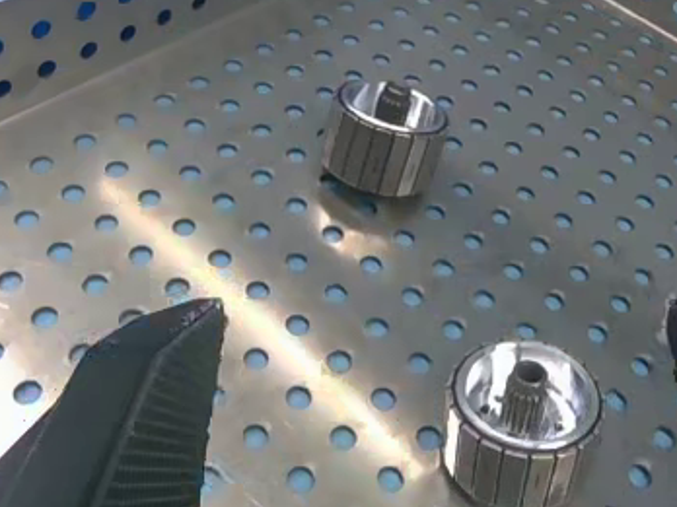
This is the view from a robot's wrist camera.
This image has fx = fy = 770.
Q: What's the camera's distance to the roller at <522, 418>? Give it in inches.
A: About 7.4 in.
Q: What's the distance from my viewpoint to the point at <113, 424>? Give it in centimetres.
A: About 7.0 cm.
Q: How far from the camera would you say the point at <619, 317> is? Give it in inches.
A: About 10.0 in.
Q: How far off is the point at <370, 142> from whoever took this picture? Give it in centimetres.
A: About 24.9 cm.
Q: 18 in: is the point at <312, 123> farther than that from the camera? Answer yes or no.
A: No.
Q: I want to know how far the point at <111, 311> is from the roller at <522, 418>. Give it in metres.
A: About 0.117 m.
